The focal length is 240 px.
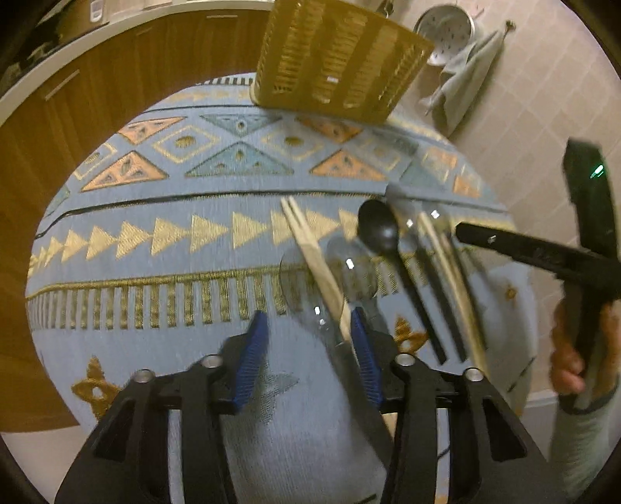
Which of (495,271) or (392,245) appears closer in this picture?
(392,245)

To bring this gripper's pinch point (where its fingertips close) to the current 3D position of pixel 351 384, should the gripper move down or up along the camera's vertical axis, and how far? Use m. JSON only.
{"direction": "down", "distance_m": 0.043}

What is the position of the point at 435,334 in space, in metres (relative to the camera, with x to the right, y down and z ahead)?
(0.098, 0.061, 0.162)

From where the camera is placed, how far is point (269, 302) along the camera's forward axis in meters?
0.138

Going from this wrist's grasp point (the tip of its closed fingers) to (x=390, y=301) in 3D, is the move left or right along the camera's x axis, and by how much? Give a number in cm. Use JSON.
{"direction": "right", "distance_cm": 5.7}

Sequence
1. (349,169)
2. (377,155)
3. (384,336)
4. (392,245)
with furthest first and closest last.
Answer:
1. (377,155)
2. (349,169)
3. (392,245)
4. (384,336)

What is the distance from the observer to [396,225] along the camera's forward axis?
0.586ft

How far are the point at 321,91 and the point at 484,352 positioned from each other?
12.58 inches

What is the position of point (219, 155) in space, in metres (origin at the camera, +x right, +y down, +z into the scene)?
(-0.075, -0.085, 0.175)

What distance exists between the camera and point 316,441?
0.107 m

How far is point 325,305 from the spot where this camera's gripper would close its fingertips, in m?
0.020

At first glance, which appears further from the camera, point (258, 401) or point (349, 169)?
point (349, 169)

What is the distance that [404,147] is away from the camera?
0.898ft

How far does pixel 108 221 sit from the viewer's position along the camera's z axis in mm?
123

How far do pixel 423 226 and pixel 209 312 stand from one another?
0.647 ft

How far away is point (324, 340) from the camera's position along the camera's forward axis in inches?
5.40

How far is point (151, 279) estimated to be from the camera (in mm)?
120

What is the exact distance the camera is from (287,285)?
145mm

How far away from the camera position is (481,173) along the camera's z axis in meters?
0.473

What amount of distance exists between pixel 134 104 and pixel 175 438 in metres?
1.047

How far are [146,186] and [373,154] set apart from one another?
0.735ft

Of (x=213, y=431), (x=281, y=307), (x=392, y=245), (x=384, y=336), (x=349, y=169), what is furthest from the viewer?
(x=349, y=169)

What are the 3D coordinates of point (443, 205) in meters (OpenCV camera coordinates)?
(0.154, -0.060, 0.242)

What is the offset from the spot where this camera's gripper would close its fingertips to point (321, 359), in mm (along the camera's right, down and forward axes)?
(6, 26, 1)

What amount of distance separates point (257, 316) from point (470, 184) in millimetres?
366

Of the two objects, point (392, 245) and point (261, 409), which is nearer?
point (261, 409)
